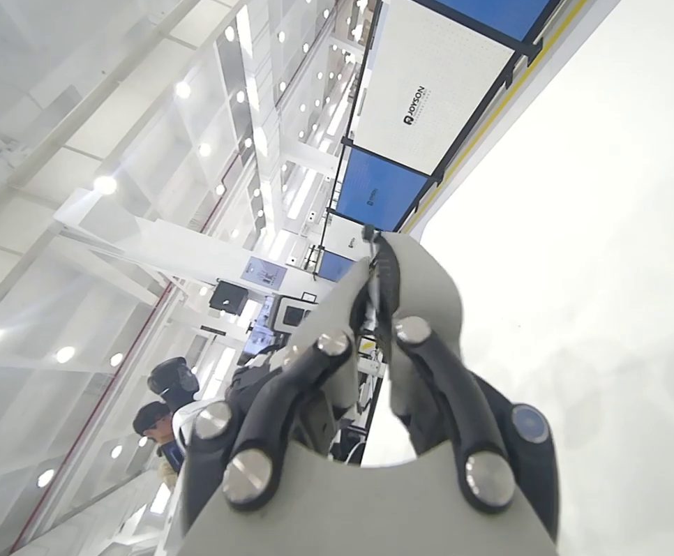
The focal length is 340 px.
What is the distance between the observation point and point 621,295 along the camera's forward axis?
0.556 feet

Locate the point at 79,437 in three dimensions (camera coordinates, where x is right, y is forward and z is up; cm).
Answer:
(-486.9, 693.0, -303.2)

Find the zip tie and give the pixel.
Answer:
(370, 232)

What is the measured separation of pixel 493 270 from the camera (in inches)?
12.94

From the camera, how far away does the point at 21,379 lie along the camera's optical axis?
19.446ft

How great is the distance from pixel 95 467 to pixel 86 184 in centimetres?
567.1

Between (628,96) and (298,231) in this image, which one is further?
(298,231)

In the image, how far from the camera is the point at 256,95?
697.8 cm

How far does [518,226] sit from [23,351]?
768.0cm

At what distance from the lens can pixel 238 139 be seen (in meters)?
7.531

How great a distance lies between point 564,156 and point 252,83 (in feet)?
26.464

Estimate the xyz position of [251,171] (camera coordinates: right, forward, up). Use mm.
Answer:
(-1921, 7692, 2580)

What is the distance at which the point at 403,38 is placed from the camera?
2042 millimetres

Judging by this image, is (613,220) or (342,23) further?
(342,23)

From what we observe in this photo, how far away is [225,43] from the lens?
6479 mm

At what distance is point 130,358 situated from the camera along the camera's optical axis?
699.3 centimetres

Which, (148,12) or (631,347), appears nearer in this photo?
(631,347)

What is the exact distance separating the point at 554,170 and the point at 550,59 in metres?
1.934
